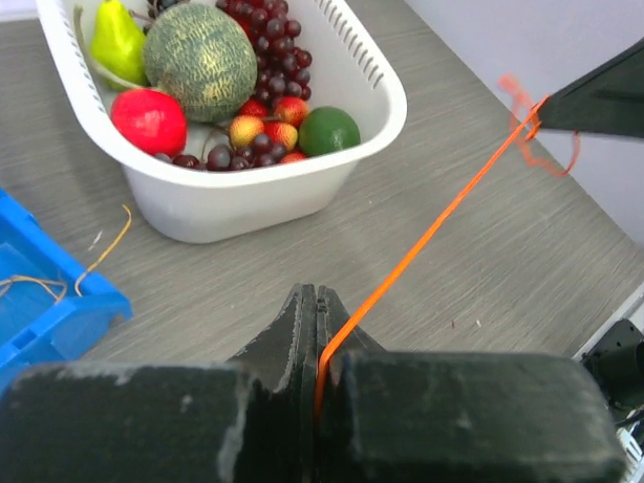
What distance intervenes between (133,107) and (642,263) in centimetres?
72.1

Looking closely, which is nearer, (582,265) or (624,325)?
(624,325)

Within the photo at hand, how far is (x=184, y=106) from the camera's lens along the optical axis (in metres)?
0.43

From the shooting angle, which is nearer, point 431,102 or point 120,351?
point 120,351

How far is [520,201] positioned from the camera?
0.60 meters

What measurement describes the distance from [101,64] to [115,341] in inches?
11.68

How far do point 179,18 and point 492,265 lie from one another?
1.489 feet

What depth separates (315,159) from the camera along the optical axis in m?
0.34

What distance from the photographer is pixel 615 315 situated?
546 millimetres

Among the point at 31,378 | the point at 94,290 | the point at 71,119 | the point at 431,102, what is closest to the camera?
the point at 31,378

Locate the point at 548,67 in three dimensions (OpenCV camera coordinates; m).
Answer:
(0.374, -0.288, 0.674)

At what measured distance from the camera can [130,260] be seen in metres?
0.40

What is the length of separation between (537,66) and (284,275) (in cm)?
57.9

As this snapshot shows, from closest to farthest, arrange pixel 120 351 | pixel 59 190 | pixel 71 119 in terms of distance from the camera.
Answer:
pixel 120 351 < pixel 59 190 < pixel 71 119

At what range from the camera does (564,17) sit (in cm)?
63.0

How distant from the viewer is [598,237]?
0.61 m

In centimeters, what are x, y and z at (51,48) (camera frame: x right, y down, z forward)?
(-20.4, -14.6, 31.1)

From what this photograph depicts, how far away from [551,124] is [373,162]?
0.31m

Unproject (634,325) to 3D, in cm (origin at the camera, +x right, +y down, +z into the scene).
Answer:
(41.3, 11.1, 53.5)

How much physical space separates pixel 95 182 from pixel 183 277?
0.459ft

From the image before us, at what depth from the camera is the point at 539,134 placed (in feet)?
2.28

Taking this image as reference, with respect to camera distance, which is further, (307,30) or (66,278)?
(307,30)

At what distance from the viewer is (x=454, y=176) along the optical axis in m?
0.59
